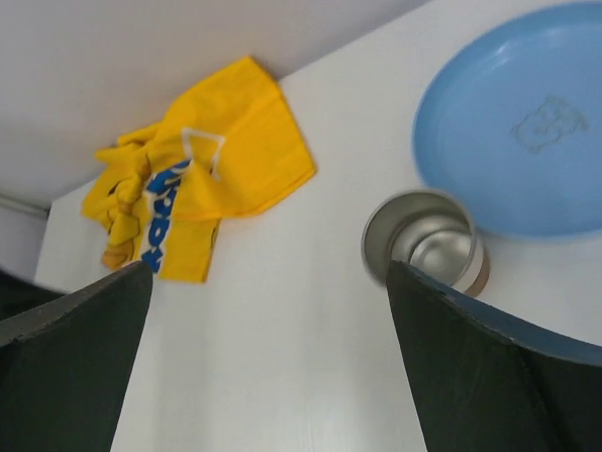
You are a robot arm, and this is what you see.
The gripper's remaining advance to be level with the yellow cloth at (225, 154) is 33.2 centimetres.
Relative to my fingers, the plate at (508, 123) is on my right.
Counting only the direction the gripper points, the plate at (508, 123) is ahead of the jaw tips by 18.6 centimetres.
